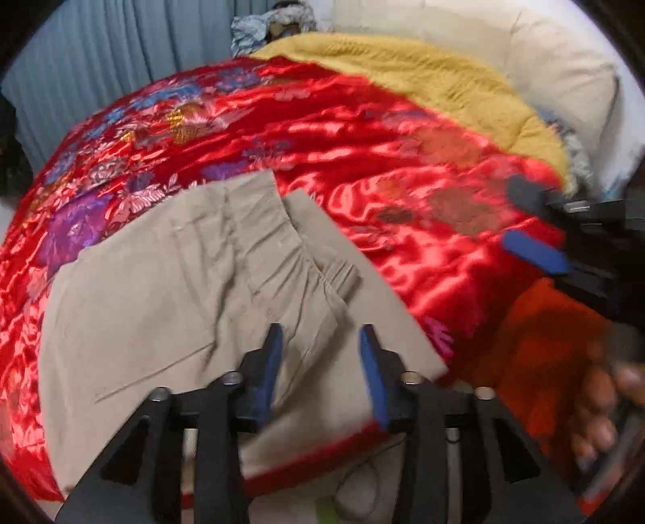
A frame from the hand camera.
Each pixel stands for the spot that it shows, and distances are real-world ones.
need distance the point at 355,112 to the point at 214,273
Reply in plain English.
Somewhere around 404 millimeters.
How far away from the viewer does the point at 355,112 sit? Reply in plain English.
I'd estimate 408 millimeters.
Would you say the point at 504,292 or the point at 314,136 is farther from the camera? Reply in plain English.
The point at 314,136 is deeper.
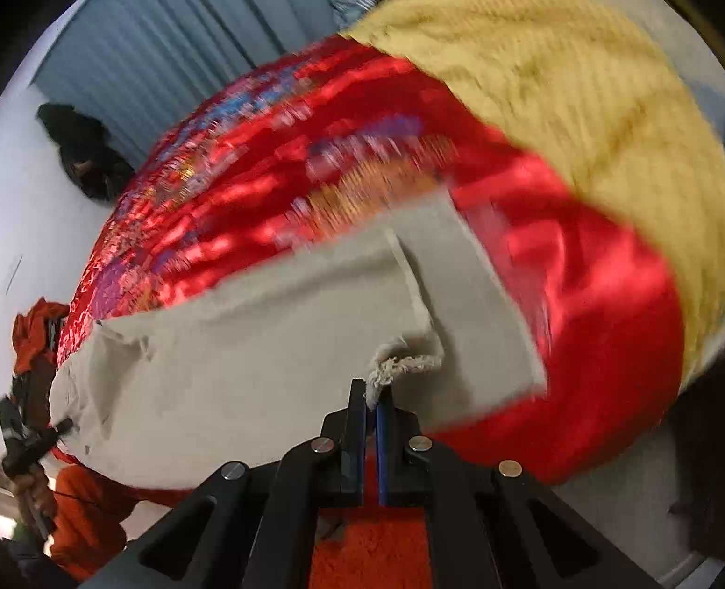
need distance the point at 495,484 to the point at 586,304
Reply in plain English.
Somewhere around 129 millimeters.
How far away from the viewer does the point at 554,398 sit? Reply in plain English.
I'd estimate 119 millimeters.
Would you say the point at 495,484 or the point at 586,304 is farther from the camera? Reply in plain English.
The point at 586,304 is deeper.
